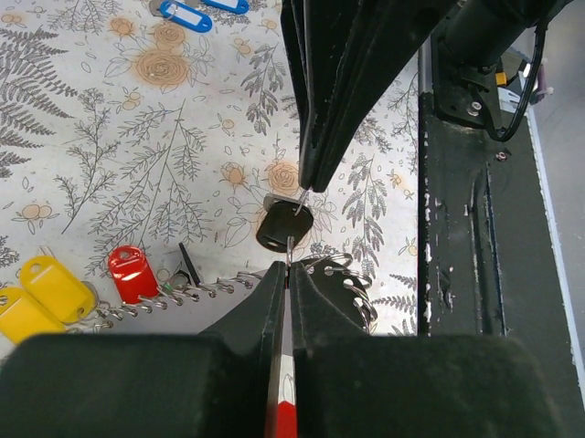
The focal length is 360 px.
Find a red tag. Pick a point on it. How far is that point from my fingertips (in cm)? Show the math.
Where the fingertips would meet: pixel (285, 268), depth ≈ 14.9 cm
Red tag: pixel (134, 280), depth ≈ 20.8 cm
Forward = object depth - fingertip depth = 20.8 - 14.9 = 5.9 cm
Right of the fingertips ≈ -9.0 cm
Down from the fingertips ≈ 1.5 cm
Straight-line distance = √(forward² + right² + down²) = √(5.9² + (-9.0)² + 1.5²) = 10.9 cm
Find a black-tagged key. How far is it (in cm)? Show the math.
Pixel: (281, 224)
Edges: (265, 217), (304, 236)
Size in the image = √((304 - 265)² + (236 - 217)²) = 43 px
Actual size ≈ 2.2 cm
Depth = focal length × actual size / size in the image = 360 × 2.2 / 43 = 18.4 cm
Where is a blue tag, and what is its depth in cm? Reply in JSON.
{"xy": [189, 18], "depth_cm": 32.1}
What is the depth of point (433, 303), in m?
0.26
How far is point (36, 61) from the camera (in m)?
0.27
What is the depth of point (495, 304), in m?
0.27
